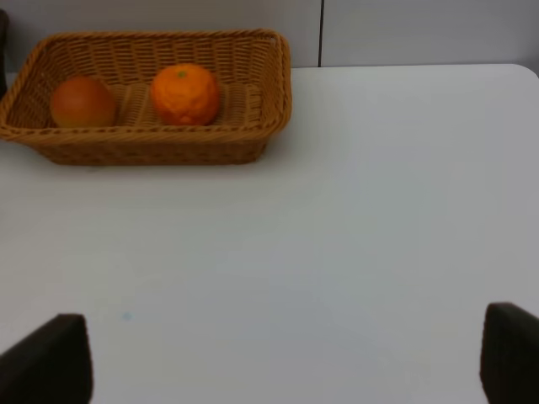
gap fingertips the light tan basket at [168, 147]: 42.2 cm
